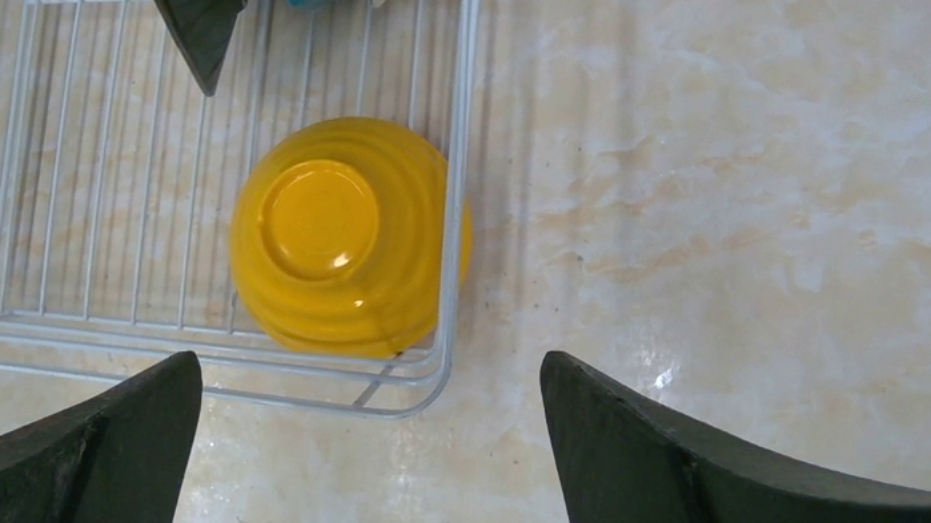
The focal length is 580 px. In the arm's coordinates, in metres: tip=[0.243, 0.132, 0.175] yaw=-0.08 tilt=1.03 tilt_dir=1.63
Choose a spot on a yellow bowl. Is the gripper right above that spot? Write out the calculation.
Yellow bowl: at (341, 202)
Going straight down, the gripper lands at: (435, 366)
Gap right in the image ≈ -0.035 m
Gap up in the image ≈ 0.069 m
Image right, in the arm's axes = (cos(yaw), sin(yaw)) = (cos(-0.08), sin(-0.08)) = (0.997, -0.080)
Image up, in the arm's axes = (-sin(yaw), cos(yaw)) = (0.080, 0.997)
Move = gap right · image right + gap up · image up = -0.035 · (0.997, -0.080) + 0.069 · (0.080, 0.997) = (-0.029, 0.072) m
Goal = tip + move = (0.243, 0.132) + (-0.029, 0.072) = (0.214, 0.204) m
Length of the move = √((-0.029)² + 0.072²) = 0.078 m
Lined up (within 0.02 m)? 0.078 ≥ 0.02, so no
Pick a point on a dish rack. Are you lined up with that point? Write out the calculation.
Dish rack: at (69, 165)
Going straight down, the gripper lands at: (435, 366)
Gap right in the image ≈ -0.238 m
Gap up in the image ≈ 0.127 m
Image right, in the arm's axes = (cos(yaw), sin(yaw)) = (cos(-0.08), sin(-0.08)) = (0.997, -0.080)
Image up, in the arm's axes = (-sin(yaw), cos(yaw)) = (0.080, 0.997)
Move = gap right · image right + gap up · image up = -0.238 · (0.997, -0.080) + 0.127 · (0.080, 0.997) = (-0.227, 0.146) m
Goal = tip + move = (0.243, 0.132) + (-0.227, 0.146) = (0.016, 0.278) m
Length of the move = √((-0.227)² + 0.146²) = 0.270 m
Lined up (within 0.02 m)? 0.270 ≥ 0.02, so no
